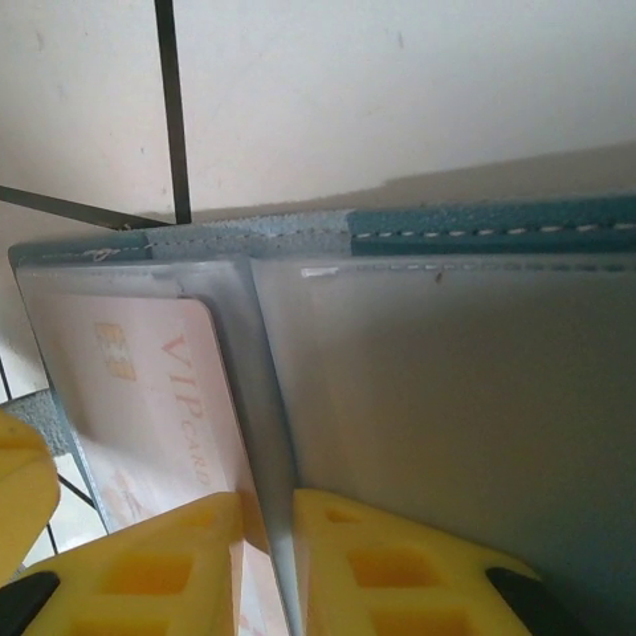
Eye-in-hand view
Up or down in the image: which way must the pale card at [146, 398] move to reach the card holder at [497, 225]?
up

Looking at the card holder at [497, 225], would the pale card at [146, 398] have to come closer to the camera or go farther from it to end up there?
closer

So in this frame, is the pale card at [146, 398] off to the left or the right of the gripper?
left

quick one: does the pale card at [146, 398] move right or left to get to the card holder at [497, 225]?
right

